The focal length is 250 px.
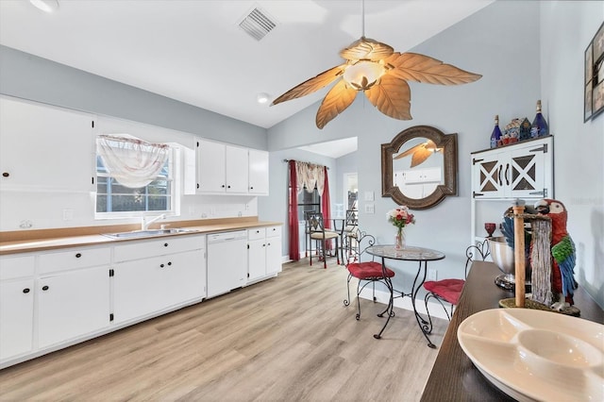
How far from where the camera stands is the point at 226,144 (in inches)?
151

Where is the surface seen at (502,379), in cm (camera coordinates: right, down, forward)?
(38, 34, 48)

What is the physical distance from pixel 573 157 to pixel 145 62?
3541mm

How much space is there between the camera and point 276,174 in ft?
17.3

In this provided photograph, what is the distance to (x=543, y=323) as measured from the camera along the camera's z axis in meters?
0.70

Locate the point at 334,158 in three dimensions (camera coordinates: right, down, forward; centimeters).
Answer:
(93, -122, 709)

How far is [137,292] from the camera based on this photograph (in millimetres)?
2557

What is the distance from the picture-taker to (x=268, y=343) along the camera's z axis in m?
2.27

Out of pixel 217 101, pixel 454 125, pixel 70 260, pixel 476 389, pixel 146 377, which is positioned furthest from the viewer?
pixel 217 101

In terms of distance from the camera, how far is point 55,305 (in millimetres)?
2082

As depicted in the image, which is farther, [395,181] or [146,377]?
[395,181]

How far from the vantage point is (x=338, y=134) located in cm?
366

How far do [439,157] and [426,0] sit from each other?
1.50 metres

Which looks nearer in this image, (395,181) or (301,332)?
(301,332)

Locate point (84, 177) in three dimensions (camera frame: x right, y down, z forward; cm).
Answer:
(-221, -23, 253)

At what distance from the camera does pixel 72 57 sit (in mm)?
2412

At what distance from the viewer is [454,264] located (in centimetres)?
270

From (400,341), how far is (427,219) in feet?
4.41

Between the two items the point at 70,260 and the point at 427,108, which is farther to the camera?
the point at 427,108

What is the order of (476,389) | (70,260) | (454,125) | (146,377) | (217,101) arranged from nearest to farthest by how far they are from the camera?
(476,389) < (146,377) < (70,260) < (454,125) < (217,101)

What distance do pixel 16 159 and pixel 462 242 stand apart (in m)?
4.28

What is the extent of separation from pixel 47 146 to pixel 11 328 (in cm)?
154

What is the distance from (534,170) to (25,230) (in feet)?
14.8
